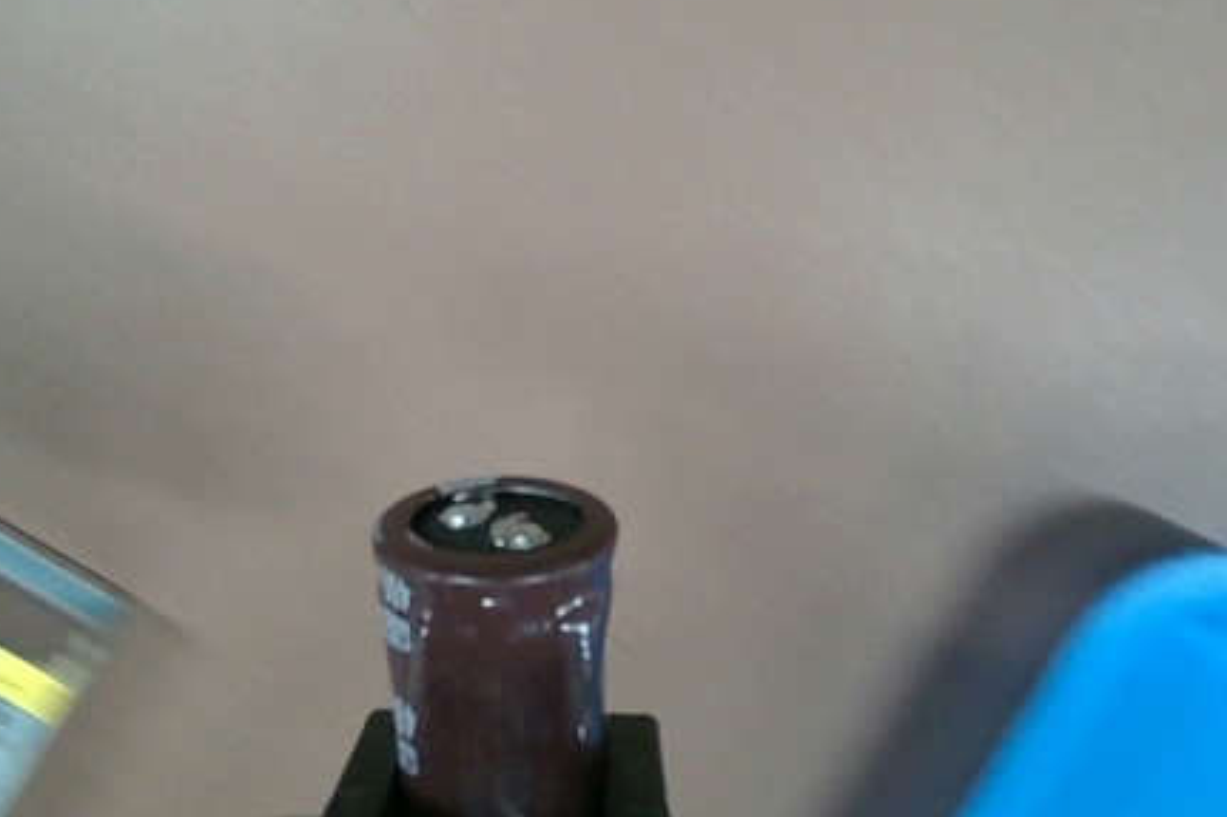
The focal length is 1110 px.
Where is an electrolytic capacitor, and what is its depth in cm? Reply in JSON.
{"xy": [496, 701], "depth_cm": 13.2}
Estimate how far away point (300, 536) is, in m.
0.282
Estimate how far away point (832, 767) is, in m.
0.304
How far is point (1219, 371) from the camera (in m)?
0.284
